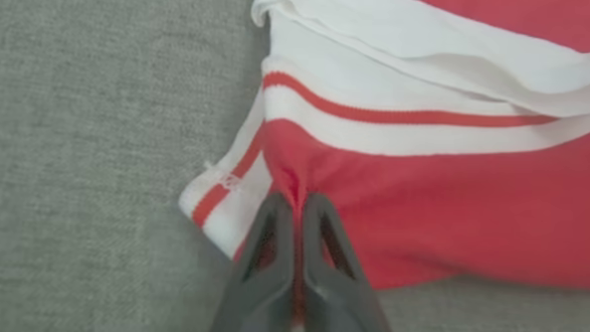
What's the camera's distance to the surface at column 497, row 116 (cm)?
approx. 16.3 cm
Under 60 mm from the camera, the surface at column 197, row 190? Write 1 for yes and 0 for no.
0
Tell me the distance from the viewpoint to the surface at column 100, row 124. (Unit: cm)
approx. 11.9 cm
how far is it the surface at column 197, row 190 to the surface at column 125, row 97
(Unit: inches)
approx. 1.3 in
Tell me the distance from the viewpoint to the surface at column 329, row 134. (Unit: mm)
approx. 130 mm
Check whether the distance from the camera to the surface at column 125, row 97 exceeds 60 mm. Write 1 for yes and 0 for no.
1
